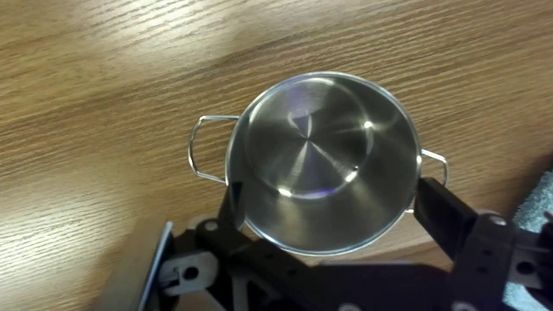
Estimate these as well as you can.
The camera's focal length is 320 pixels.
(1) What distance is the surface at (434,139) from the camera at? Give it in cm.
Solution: The surface at (434,139) sits about 22cm away.
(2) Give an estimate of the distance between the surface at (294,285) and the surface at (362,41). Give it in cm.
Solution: About 17cm, straight-line.
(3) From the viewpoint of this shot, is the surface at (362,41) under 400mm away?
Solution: Yes.
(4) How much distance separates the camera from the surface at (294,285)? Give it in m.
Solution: Depth: 0.08m.
